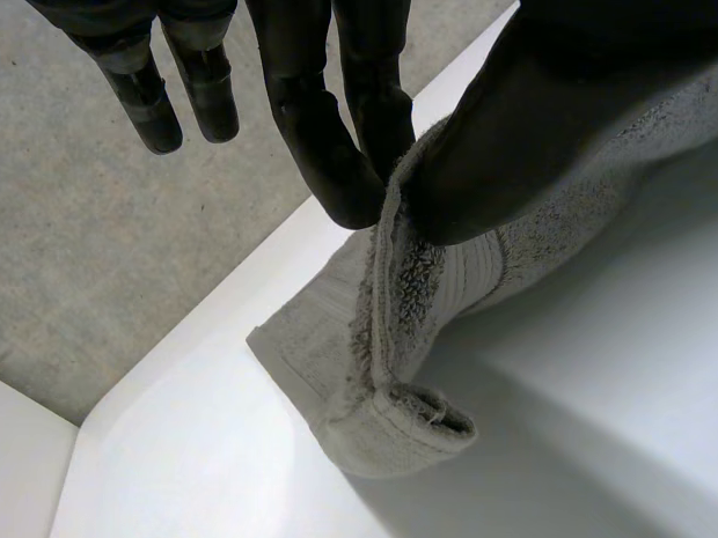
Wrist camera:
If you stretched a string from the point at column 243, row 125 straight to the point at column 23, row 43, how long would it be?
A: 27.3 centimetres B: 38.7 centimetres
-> A
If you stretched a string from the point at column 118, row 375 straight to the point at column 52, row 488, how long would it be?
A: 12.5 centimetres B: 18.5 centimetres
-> B
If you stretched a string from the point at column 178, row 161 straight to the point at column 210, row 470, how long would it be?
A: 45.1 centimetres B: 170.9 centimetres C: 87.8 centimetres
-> A
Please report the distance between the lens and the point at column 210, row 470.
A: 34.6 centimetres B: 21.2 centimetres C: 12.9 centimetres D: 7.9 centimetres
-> A
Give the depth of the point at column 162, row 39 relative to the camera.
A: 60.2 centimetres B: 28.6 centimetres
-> A
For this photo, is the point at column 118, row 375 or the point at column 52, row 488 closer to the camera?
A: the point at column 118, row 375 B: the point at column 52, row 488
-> B
